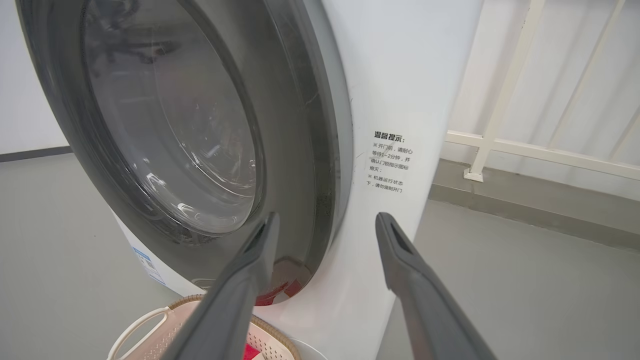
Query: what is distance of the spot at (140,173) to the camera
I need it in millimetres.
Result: The depth is 411 mm.
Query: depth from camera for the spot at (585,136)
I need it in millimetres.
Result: Looks like 892 mm.
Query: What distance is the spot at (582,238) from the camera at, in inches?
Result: That's 34.2 in.
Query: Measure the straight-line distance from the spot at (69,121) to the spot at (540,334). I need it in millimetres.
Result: Somewhere around 1066 mm.
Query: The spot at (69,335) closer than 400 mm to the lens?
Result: no
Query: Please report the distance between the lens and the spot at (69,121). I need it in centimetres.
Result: It's roughly 36.9 cm from the lens.
